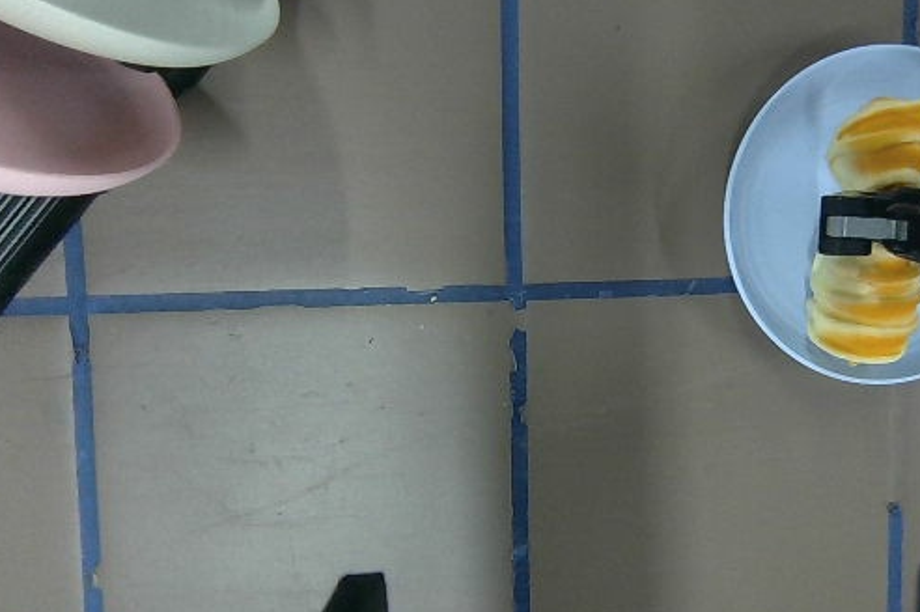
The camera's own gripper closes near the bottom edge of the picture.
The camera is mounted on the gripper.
With the gripper as reference, the plate at pixel (779,183) sits to the right.
Viewed through the wrist-mounted camera, the plate at pixel (779,183) is displaced vertically from the gripper's boresight by 74 millimeters up.
The distance between the lens and the plate at pixel (779,183) is 520 millimeters.
